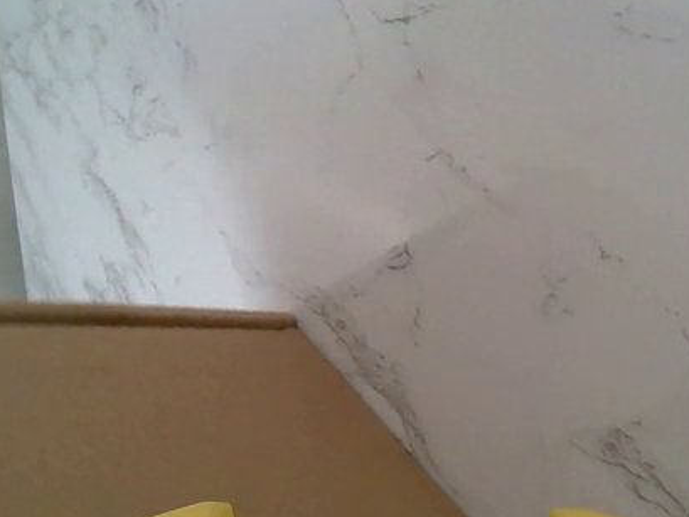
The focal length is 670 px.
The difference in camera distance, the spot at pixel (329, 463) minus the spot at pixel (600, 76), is 56 millimeters.
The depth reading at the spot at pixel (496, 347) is 185 millimeters.
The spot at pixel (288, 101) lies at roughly 240 millimeters from the camera.
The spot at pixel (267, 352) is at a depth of 239 millimeters.
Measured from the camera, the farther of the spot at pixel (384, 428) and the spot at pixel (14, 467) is the spot at pixel (384, 428).
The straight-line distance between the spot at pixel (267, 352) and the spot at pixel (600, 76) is 147 millimeters.
